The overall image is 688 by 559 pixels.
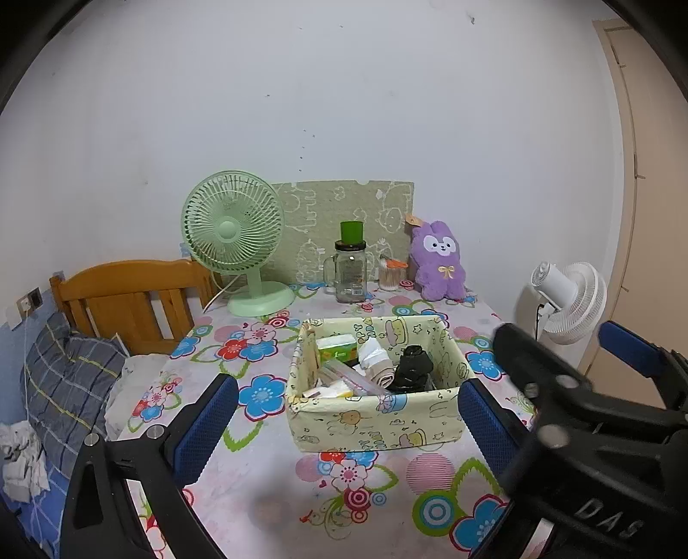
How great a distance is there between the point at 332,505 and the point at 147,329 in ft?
2.92

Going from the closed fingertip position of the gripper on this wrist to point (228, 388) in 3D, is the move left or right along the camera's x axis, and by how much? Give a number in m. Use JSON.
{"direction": "left", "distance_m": 0.050}

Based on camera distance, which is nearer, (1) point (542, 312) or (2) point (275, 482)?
(2) point (275, 482)

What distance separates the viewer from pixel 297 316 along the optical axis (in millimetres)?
576

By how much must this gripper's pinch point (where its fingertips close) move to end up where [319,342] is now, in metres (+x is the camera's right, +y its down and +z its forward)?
(-0.037, 0.021, 0.218)

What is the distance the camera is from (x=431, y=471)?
242 millimetres

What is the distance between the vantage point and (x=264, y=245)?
19.42 inches

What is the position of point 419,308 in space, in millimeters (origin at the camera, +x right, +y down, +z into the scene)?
(167, 20, 596)

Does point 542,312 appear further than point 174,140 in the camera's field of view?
Yes

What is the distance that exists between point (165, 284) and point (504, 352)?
2.839ft

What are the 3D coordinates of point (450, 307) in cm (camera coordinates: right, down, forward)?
(24.6, 1.6, 59.8)

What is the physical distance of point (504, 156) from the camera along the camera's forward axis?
614mm

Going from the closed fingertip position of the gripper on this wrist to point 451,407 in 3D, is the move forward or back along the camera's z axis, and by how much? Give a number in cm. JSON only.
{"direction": "forward", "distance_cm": 10.9}

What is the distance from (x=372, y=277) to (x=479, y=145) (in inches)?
20.44

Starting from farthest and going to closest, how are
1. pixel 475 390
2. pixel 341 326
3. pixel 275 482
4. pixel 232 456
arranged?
1. pixel 341 326
2. pixel 232 456
3. pixel 275 482
4. pixel 475 390

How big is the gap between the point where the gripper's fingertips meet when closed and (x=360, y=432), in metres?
0.16

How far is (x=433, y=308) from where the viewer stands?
595mm

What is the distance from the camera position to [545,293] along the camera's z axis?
649 millimetres

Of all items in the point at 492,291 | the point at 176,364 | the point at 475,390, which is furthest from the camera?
the point at 492,291

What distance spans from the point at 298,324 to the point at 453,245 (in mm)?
439

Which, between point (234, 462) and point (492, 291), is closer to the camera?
point (234, 462)

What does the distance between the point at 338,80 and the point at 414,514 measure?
85.5 cm

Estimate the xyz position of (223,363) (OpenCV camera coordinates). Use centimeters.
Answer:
(-21.8, 11.1, 42.3)

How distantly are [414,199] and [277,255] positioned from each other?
40.9 cm

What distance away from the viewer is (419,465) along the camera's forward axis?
9.89 inches

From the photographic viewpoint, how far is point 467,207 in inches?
26.94

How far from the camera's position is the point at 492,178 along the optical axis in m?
0.65
